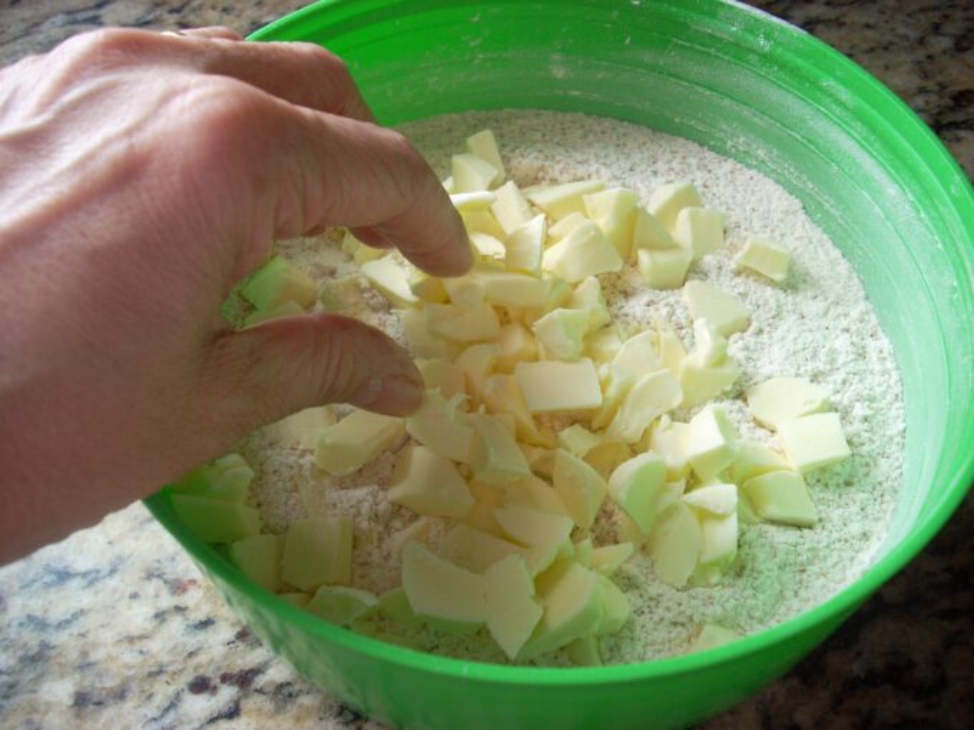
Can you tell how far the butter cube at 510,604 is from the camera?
About 428 mm
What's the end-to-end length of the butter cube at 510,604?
About 29 mm
